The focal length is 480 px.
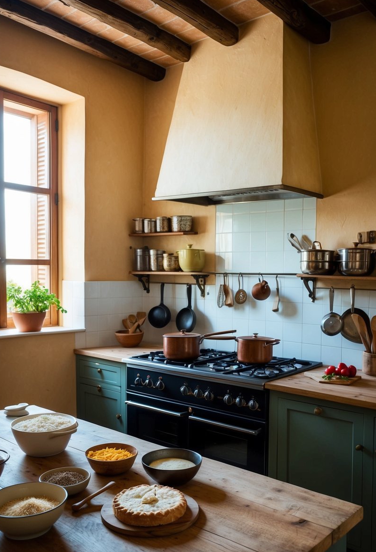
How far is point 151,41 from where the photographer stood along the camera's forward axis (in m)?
3.27

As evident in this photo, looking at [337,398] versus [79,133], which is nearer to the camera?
[337,398]

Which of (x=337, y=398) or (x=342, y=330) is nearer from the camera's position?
(x=337, y=398)

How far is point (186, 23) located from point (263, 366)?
226cm

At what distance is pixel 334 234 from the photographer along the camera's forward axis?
3016mm

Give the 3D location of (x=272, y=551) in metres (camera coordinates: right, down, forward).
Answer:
(0.19, 0.60, 1.07)

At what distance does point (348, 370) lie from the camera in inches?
102

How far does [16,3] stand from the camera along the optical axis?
2.92 meters

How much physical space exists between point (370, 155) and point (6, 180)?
2.47 m

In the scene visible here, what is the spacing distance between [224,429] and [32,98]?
2.73m

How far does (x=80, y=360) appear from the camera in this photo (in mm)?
3601

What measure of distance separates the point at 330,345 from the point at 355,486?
3.05 feet

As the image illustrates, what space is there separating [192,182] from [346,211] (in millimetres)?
986

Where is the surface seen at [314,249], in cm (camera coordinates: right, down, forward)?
(75, -16, 290)

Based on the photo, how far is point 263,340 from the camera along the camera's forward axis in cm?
290

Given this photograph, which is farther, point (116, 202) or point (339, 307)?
point (116, 202)

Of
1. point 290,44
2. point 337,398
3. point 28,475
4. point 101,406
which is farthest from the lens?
point 101,406

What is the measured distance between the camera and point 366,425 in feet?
7.42

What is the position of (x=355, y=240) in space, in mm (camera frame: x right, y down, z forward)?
(1015, -214, 2934)

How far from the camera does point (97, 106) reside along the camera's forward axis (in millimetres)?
3719

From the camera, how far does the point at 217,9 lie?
2.97 metres

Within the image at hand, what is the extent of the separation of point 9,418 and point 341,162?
7.74 ft

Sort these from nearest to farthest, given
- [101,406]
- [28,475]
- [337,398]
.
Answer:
1. [28,475]
2. [337,398]
3. [101,406]
